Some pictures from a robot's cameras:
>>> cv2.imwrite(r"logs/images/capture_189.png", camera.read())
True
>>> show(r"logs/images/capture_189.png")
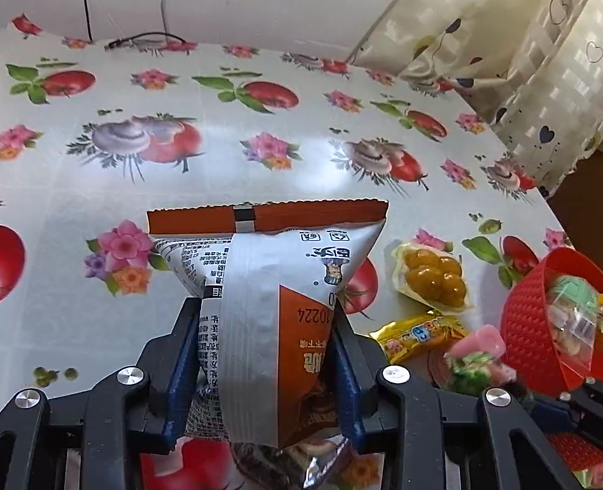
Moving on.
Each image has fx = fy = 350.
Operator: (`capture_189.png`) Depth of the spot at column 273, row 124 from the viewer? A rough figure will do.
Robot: 348 mm
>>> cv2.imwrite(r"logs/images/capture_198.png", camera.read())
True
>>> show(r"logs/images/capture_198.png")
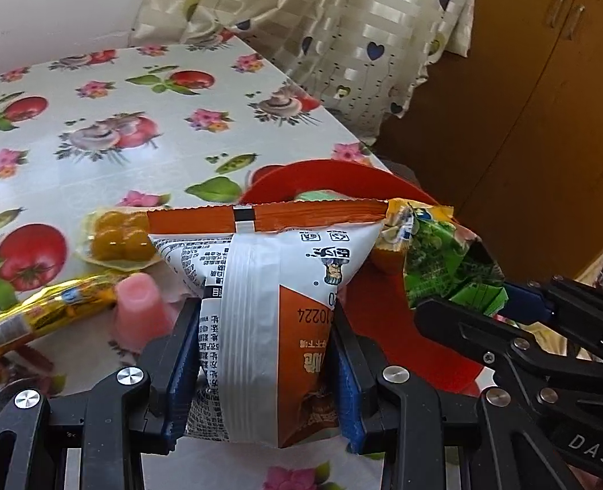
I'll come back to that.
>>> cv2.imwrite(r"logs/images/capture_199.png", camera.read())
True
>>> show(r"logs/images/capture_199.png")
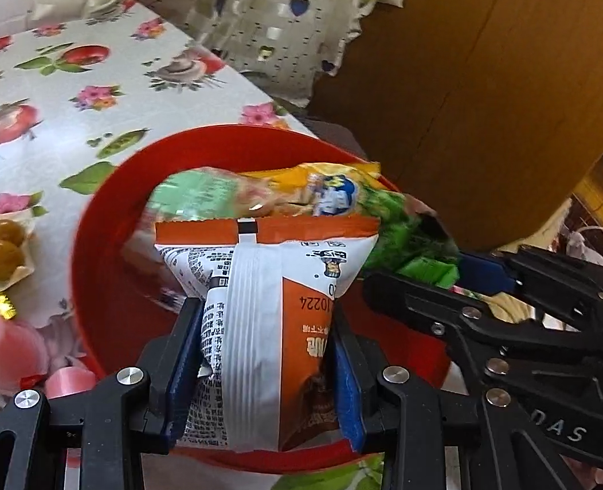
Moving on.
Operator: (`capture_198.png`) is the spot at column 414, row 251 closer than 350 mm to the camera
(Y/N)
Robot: Y
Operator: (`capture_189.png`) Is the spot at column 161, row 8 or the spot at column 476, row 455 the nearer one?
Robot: The spot at column 476, row 455
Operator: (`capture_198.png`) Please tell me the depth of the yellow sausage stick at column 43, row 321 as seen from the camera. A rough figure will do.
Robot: 170 mm
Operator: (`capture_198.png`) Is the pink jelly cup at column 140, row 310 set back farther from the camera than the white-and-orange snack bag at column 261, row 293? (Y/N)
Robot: Y
